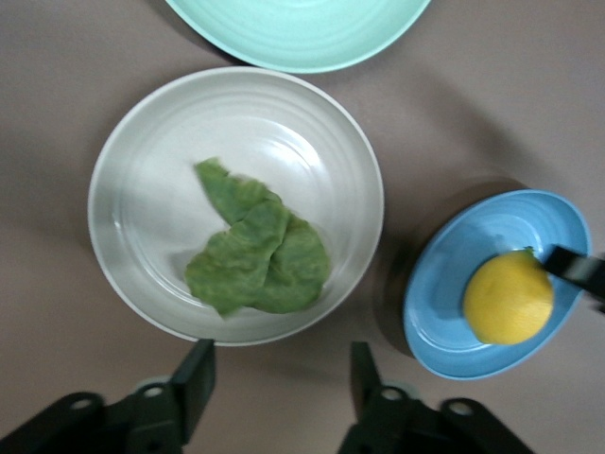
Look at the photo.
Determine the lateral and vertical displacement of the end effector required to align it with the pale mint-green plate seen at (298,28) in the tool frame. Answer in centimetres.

Go 0.6 cm to the right and 18.1 cm up.

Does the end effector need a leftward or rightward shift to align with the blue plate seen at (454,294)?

Hmm, right.

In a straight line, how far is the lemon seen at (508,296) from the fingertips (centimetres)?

The gap is 22.0 cm.

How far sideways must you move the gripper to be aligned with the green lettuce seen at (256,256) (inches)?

Maybe 1.0 in to the left.

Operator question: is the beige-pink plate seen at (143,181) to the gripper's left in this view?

yes

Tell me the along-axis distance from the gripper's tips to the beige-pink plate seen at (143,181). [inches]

3.1 in or so.

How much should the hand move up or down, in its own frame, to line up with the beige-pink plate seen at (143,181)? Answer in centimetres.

The up/down offset of the beige-pink plate seen at (143,181) from the tool axis, in the end effector's frame, is 8.8 cm up.

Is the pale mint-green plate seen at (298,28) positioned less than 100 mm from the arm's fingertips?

no

